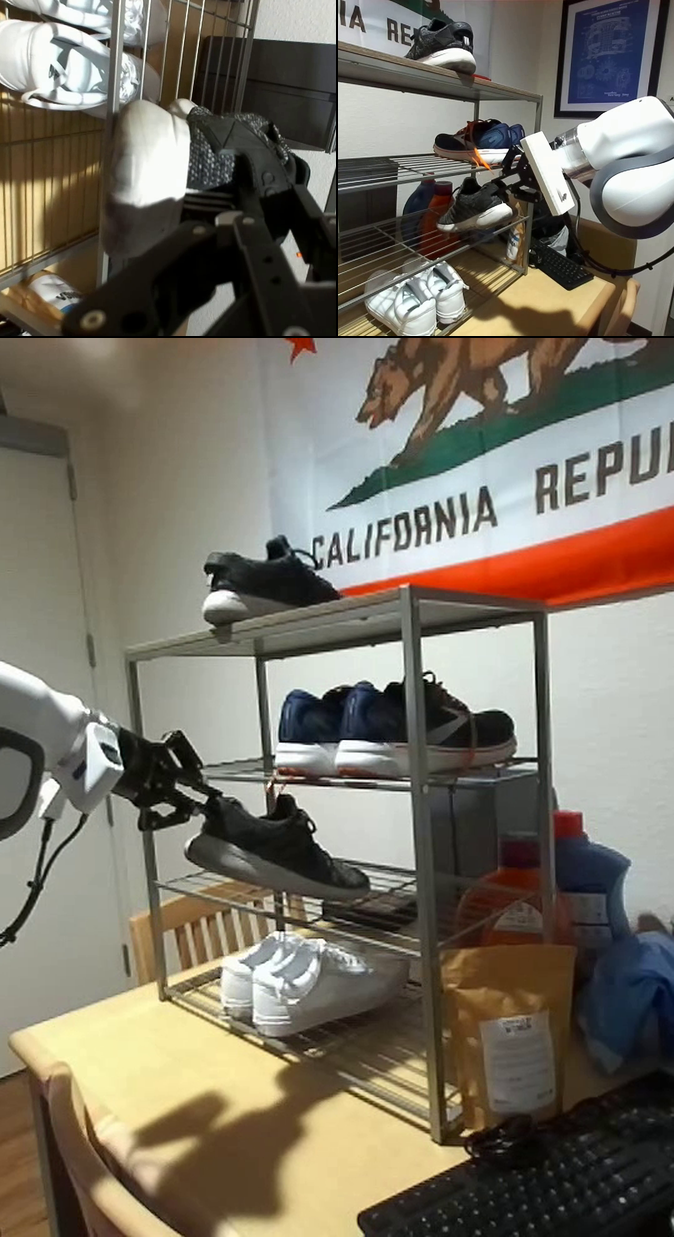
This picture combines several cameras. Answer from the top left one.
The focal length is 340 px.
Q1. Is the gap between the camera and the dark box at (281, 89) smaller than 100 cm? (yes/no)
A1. Yes

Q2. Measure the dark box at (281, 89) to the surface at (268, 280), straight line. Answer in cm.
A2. 70.1 cm

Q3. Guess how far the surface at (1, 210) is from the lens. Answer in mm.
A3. 507 mm

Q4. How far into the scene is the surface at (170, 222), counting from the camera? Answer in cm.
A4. 16.3 cm

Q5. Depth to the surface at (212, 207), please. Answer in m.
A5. 0.161 m

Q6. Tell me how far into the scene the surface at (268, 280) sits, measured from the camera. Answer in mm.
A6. 86 mm

